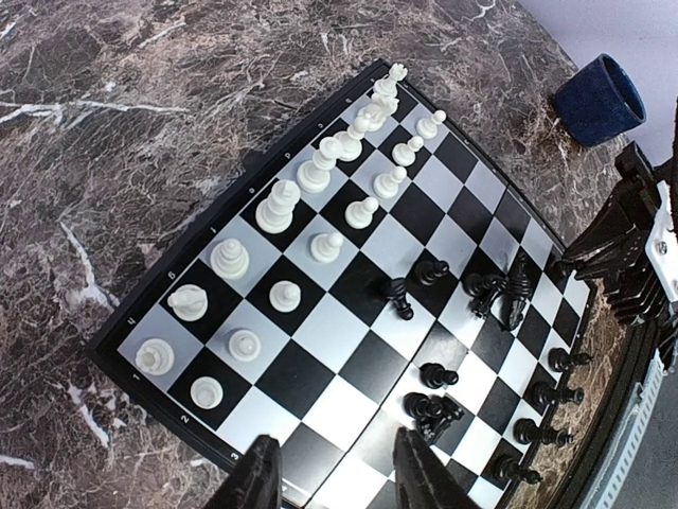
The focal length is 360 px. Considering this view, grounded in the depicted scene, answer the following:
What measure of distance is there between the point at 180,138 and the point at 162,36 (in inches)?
3.82

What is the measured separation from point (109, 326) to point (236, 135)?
0.138 m

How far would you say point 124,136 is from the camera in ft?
0.644

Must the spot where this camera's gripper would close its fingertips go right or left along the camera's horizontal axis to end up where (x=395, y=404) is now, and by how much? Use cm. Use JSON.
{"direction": "right", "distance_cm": 3.5}

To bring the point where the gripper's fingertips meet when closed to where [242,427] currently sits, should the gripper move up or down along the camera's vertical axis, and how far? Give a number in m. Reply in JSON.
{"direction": "down", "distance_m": 0.033}

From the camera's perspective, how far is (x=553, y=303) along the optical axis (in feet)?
0.823

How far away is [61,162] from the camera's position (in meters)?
0.180

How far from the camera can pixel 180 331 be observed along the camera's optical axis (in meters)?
0.169

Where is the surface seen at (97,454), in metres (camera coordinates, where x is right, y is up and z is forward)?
(-0.128, -0.109, 0.152)

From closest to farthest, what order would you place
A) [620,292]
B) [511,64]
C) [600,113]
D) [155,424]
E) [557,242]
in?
[620,292], [155,424], [557,242], [600,113], [511,64]

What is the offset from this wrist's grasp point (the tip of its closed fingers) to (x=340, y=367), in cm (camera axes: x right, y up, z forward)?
(0.3, -0.6, 9.7)

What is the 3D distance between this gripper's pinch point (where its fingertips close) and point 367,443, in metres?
0.106

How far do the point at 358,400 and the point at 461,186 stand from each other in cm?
16.0

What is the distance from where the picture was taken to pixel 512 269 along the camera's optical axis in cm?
24.0

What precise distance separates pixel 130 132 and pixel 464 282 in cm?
23.5

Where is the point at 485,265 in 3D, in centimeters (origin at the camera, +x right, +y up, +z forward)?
(10.7, -0.7, 23.5)

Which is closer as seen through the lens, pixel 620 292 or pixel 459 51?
pixel 620 292

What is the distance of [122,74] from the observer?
20.4 centimetres

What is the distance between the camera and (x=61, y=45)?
0.630ft

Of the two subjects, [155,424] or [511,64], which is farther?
[511,64]

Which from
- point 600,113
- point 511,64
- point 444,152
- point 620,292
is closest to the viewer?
point 620,292

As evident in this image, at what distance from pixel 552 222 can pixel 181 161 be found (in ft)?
1.027

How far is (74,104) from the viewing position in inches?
7.43

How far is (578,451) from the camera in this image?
0.252 metres

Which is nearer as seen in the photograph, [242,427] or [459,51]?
[242,427]

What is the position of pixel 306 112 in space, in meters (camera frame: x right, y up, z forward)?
(-0.016, 0.099, 0.239)

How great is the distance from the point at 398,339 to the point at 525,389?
0.115 metres
